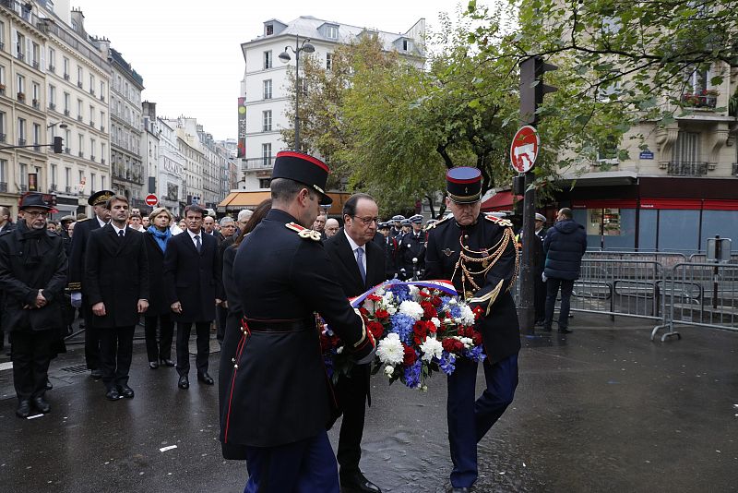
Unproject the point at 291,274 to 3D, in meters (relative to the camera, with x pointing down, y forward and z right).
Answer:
(0.14, 2.63, -0.37)

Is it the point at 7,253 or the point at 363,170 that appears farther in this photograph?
the point at 363,170

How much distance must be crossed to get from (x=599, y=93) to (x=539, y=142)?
4.70 ft

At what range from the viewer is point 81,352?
8750mm

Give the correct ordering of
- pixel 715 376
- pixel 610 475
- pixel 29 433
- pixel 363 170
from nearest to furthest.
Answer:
pixel 610 475
pixel 29 433
pixel 715 376
pixel 363 170

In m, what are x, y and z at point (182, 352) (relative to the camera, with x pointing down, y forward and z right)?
(1.29, 6.68, -2.28)

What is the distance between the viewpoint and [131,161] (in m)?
67.1

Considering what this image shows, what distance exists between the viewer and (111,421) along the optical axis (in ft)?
17.9

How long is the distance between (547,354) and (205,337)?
5031mm

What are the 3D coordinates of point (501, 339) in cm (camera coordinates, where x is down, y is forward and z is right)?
(67, 393, 95)

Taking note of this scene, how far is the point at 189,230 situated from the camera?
7.05m

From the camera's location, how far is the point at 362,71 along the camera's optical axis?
78.8ft

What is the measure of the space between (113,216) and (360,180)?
19.4 meters

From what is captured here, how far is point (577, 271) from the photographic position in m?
10.0

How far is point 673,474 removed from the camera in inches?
166

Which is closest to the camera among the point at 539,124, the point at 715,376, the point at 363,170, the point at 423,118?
the point at 715,376

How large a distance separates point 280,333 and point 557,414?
393cm

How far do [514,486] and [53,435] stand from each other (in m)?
4.14

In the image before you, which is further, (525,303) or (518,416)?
(525,303)

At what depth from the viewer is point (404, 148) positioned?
797 inches

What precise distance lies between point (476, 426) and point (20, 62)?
47.7 metres

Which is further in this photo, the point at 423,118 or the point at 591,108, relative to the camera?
the point at 423,118

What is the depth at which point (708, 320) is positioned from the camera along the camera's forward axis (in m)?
9.37
